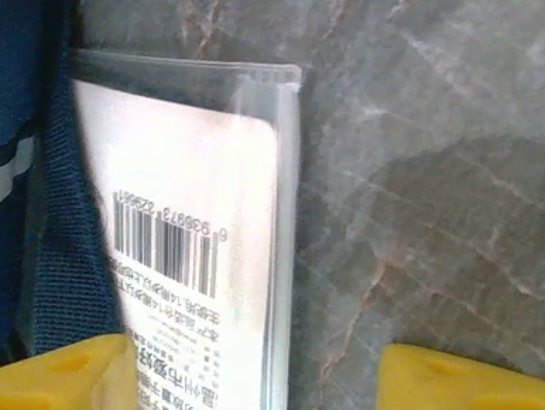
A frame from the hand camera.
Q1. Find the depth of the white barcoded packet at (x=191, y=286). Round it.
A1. Roughly 11cm from the viewpoint.

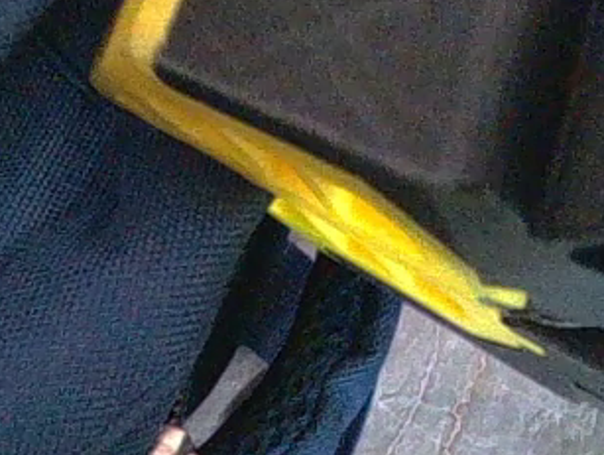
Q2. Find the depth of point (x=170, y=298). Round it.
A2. Roughly 9cm from the viewpoint.

